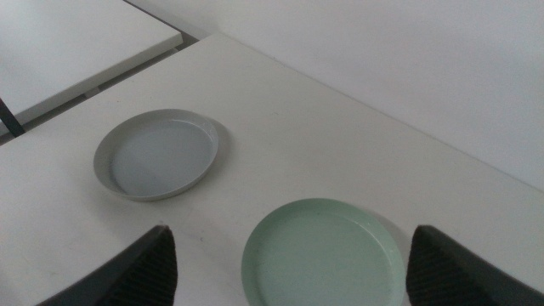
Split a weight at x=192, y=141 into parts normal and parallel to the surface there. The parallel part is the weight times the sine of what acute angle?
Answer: roughly 1°
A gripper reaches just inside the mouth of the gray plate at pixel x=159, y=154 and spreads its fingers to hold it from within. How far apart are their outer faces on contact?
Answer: roughly 6.8 inches
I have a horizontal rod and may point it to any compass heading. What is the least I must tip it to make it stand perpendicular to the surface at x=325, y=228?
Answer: roughly 89°
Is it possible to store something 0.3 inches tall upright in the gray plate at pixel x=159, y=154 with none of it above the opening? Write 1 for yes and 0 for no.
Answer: 1
